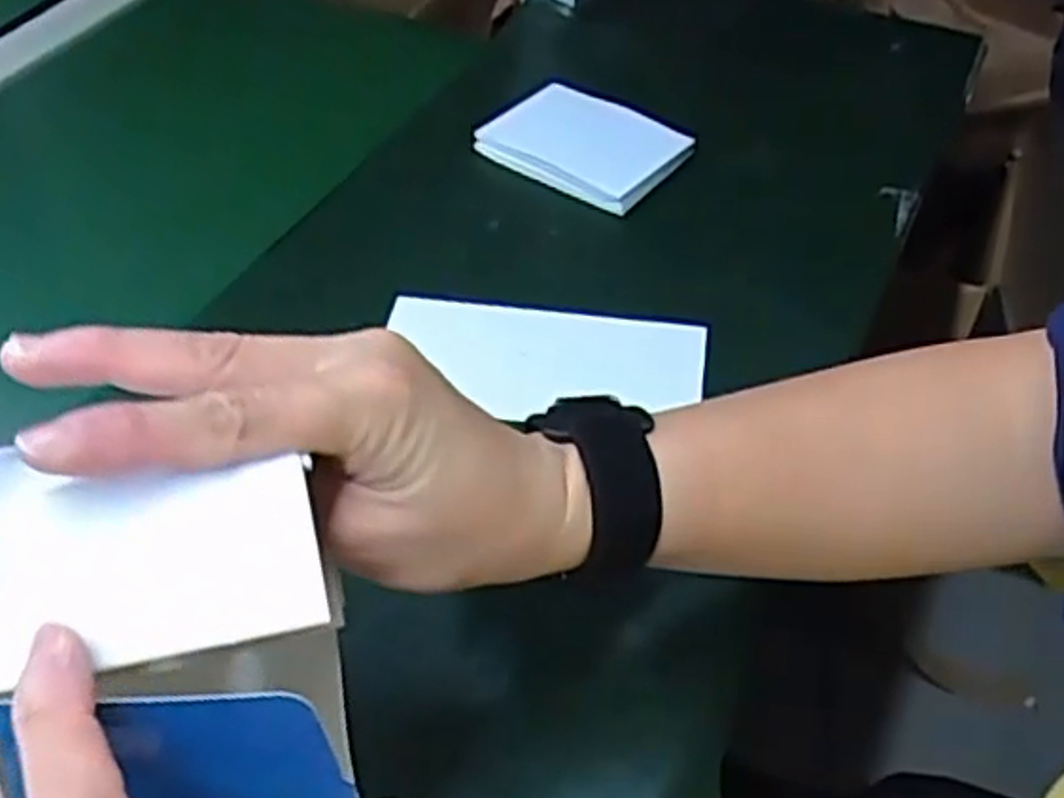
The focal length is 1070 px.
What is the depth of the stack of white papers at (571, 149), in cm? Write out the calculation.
Opposite edges: (473, 134), (694, 142)
Real span ≈ 12.8 cm
Span in the image = √((694 - 473)² + (142 - 134)²) = 221 px
Depth = focal length · real span / span in the image = 1070 · 12.8 / 221 = 62.0 cm
